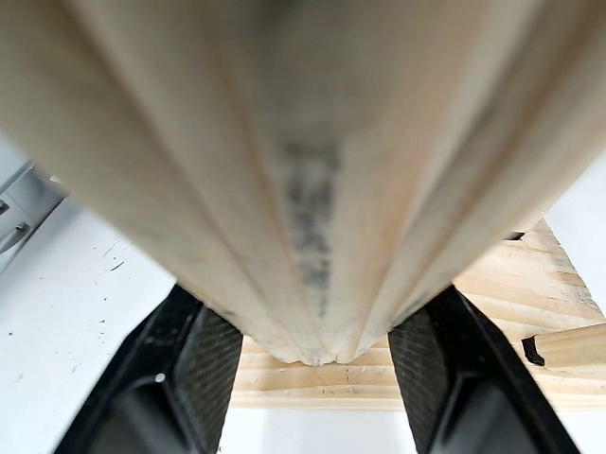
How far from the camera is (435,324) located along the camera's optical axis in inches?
2.39

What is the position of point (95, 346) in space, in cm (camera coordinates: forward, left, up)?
(16.4, 12.2, -6.3)

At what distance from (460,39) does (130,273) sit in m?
0.217

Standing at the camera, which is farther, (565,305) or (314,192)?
(565,305)

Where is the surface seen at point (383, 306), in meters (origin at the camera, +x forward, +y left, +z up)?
(0.064, -0.017, -0.016)

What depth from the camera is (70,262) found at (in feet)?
0.640

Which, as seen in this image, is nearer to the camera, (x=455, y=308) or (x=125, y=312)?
(x=455, y=308)

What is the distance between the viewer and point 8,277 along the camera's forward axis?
0.606ft

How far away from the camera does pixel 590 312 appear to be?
0.640ft

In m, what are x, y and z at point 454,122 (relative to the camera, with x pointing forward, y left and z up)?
(0.039, -0.019, 0.015)

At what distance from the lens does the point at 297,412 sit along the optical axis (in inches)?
5.68

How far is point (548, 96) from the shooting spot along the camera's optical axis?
37 mm

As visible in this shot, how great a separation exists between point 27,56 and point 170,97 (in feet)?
0.053

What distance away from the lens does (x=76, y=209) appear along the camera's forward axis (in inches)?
8.76

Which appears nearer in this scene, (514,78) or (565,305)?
(514,78)

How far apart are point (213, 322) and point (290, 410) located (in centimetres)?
10.5

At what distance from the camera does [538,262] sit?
21.8cm

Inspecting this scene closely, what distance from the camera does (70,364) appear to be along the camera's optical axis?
15.8cm

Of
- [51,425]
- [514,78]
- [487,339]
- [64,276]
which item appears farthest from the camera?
[64,276]

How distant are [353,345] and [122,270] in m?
0.179

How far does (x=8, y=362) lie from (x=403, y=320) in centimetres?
21.2

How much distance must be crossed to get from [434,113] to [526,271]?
0.754 feet

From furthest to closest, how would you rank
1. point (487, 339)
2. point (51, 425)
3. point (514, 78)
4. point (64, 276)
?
1. point (64, 276)
2. point (51, 425)
3. point (487, 339)
4. point (514, 78)
